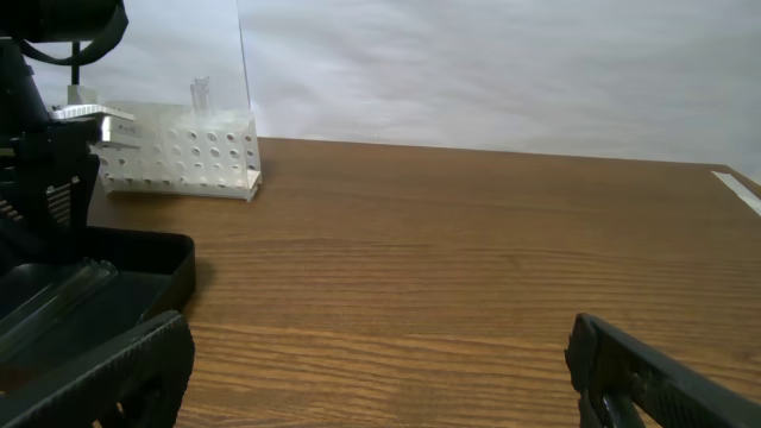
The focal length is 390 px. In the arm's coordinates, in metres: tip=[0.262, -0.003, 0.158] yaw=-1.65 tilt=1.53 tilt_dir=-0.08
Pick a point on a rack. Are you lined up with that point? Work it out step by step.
Rack: pixel (180, 156)
Where the gripper would land if lowered vertically: below the picture
Offset right in the picture ≈ -0.229 m
Offset up in the picture ≈ 0.343 m
Picture right, in the arm's axes = (cos(yaw), sin(yaw)) = (cos(-1.65), sin(-1.65)) = (-0.079, -0.997)
Picture up, in the arm's axes = (-sin(yaw), cos(yaw)) = (0.997, -0.079)
Move = offset right × picture right + offset up × picture up = -0.229 × (-0.079, -0.997) + 0.343 × (0.997, -0.079) = (0.360, 0.201) m
Target = tip + move = (0.262, -0.003) + (0.360, 0.201) = (0.622, 0.198) m
Distance to move = √(0.360² + 0.201²) = 0.412 m
Lined up (within 0.02 m)? 0.412 ≥ 0.02, so no
